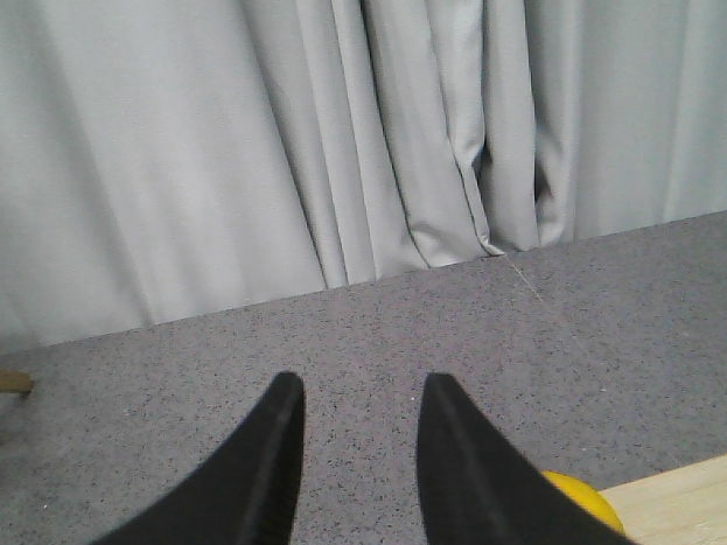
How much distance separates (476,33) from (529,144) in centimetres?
12.7

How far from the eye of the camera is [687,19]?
568mm

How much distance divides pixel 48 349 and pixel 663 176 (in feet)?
2.328

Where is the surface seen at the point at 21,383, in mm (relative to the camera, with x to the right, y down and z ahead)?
(-321, 104, 551)

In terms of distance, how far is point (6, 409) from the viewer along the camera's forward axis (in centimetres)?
55.0

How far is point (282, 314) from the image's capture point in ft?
2.044

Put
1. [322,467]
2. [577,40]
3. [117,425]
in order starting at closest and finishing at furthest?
[322,467]
[117,425]
[577,40]

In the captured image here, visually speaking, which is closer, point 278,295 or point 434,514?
point 434,514

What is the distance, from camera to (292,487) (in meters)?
0.093

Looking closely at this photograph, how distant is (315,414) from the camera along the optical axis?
48.8cm

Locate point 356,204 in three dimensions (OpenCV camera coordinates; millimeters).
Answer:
(-7, -71, 602)

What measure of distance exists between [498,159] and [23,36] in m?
0.457

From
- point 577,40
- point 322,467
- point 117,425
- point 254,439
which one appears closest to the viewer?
point 254,439

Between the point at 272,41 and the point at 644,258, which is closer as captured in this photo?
the point at 272,41

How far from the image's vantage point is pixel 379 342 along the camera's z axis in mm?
558

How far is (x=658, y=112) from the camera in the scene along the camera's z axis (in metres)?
0.625

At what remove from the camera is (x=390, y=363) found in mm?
530

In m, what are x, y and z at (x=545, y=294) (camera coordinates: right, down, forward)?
(0.185, 0.022, 0.588)

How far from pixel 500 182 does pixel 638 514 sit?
0.355 m

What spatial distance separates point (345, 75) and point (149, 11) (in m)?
0.176

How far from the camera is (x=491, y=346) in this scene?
1.746ft

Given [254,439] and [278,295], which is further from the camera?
[278,295]

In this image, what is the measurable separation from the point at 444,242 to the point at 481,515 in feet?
1.941
